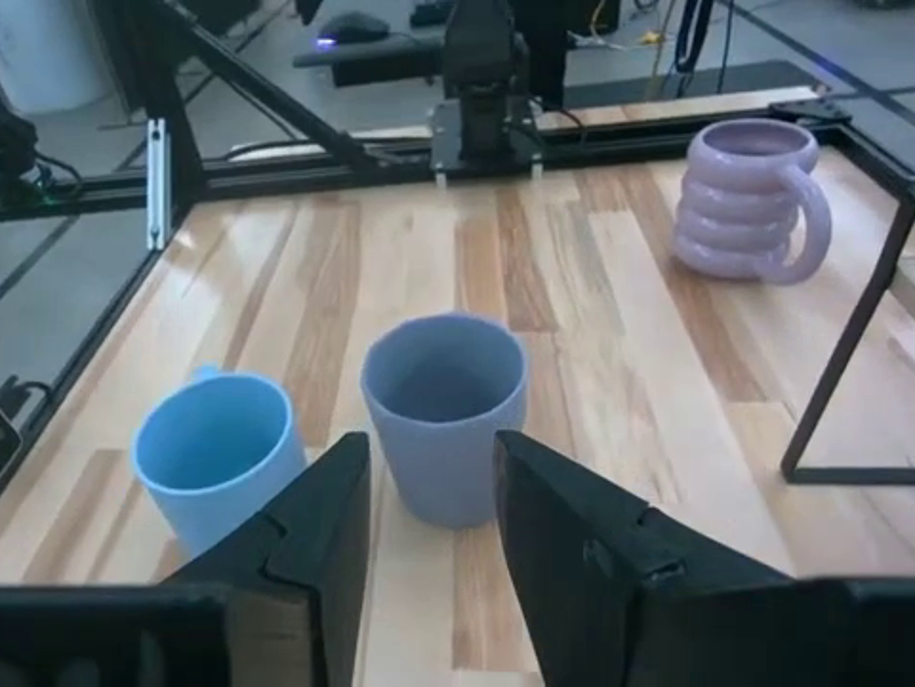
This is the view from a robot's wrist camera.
- To help someone find the light blue mug at pixel x=220, y=457, should I tell them to look left of the grey-blue mug at pixel x=443, y=371 in the image?
A: no
B: yes
- B
- Is the light blue mug at pixel x=220, y=457's pixel x-coordinate greater than half the image width?
A: no
B: yes
- A
- With scissors working down from the picture's top, which of the grey-blue mug at pixel x=443, y=371 or the lilac mug at pixel x=736, y=187 do they reach first?
A: the lilac mug
B: the grey-blue mug
- A
- Which is horizontally closer to the image's right edge, the grey-blue mug at pixel x=443, y=371 or the lilac mug at pixel x=736, y=187?
A: the lilac mug
B: the grey-blue mug
- A
- If this photo were flipped vertically, which side would the lilac mug at pixel x=736, y=187 be on, right or left?
A: left
B: right
- B
